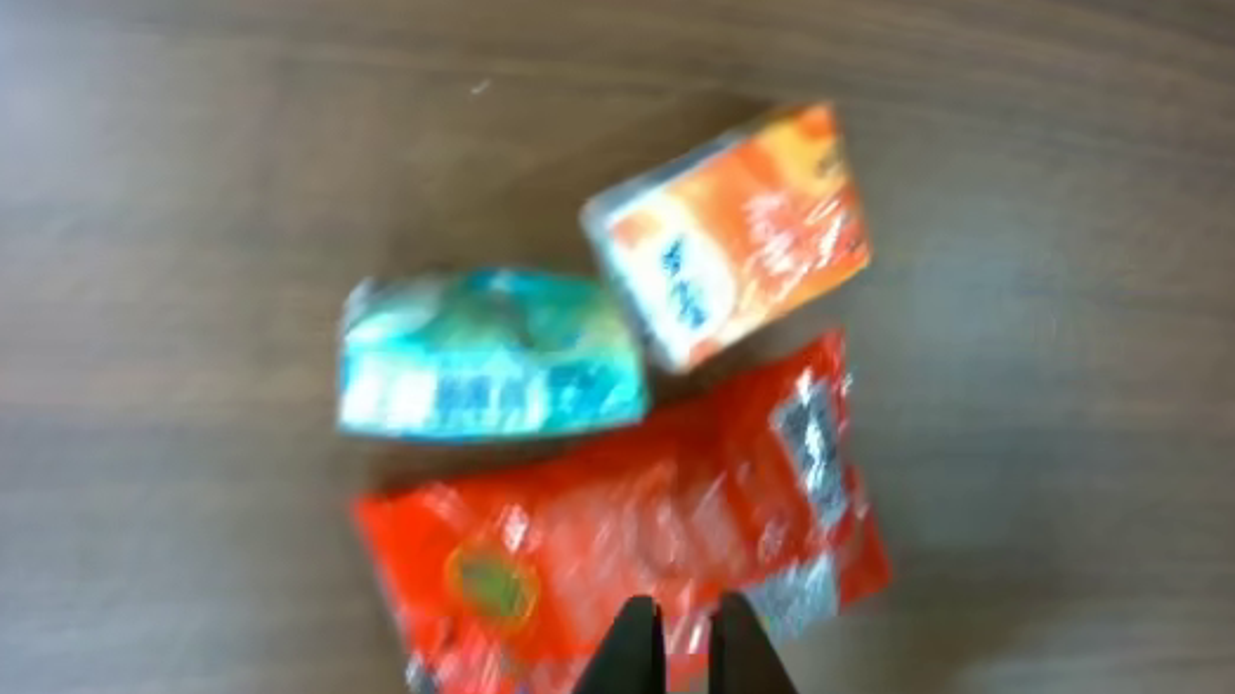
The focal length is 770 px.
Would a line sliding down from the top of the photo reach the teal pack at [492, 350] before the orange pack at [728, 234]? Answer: No.
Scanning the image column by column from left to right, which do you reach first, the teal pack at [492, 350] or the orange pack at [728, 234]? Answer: The teal pack.
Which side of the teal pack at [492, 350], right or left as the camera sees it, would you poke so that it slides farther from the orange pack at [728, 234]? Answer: Right.
